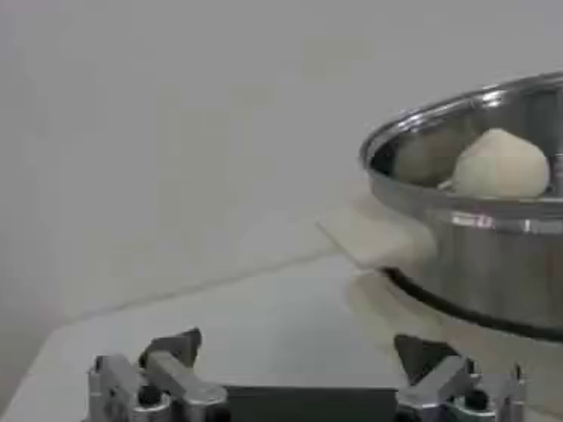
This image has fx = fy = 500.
**Question:** Please tell me the depth of the spot at pixel x=293, y=382 as seen from the camera.
A. 1.034 m
B. 0.490 m
**Answer:** B

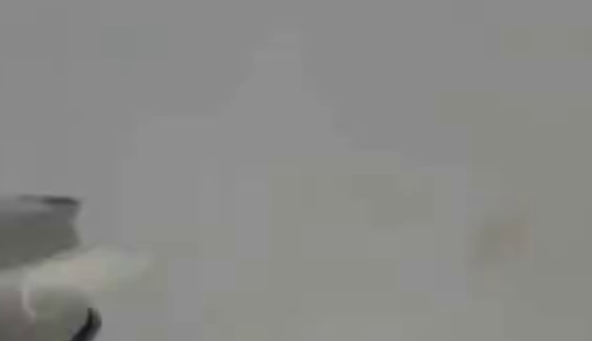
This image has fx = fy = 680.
**Question:** Please tell me the depth of the spot at pixel x=443, y=21 as seen from the camera.
A. 0.379 m
B. 0.620 m
C. 0.231 m
**Answer:** B

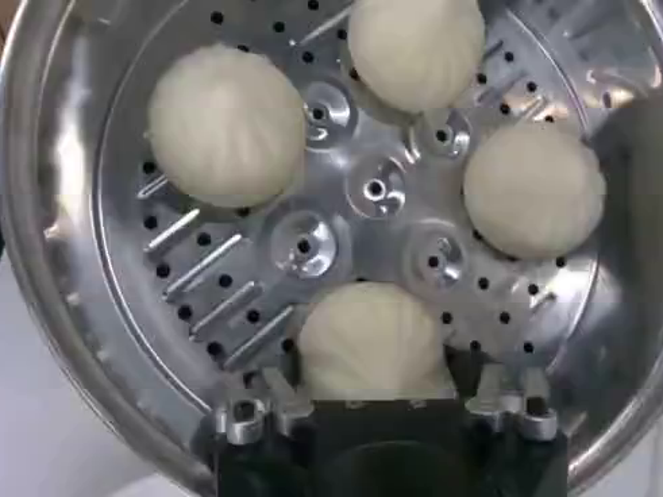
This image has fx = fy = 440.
**Question:** Please tell me the depth of the spot at pixel x=138, y=453 as seen from the camera.
A. 0.080 m
B. 0.146 m
**Answer:** B

